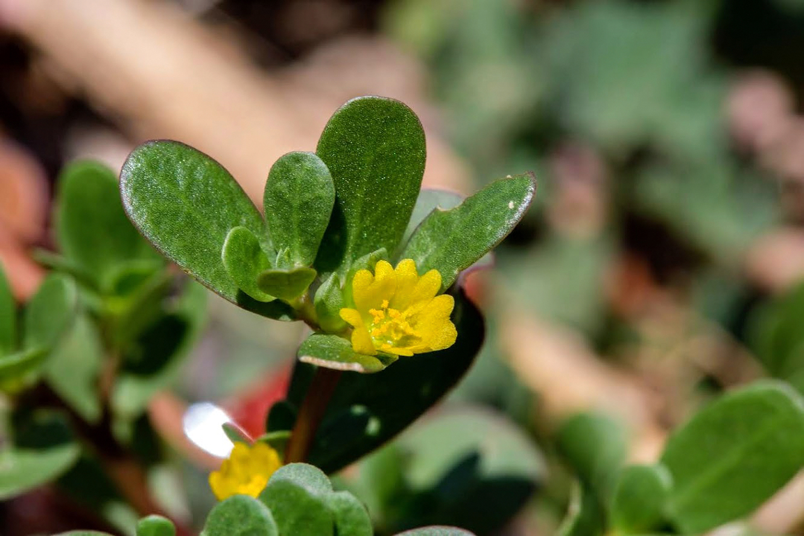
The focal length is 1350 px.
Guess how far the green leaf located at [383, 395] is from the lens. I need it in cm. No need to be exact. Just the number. 11
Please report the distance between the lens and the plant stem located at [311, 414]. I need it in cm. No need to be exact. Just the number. 10
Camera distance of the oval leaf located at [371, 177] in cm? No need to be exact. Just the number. 10
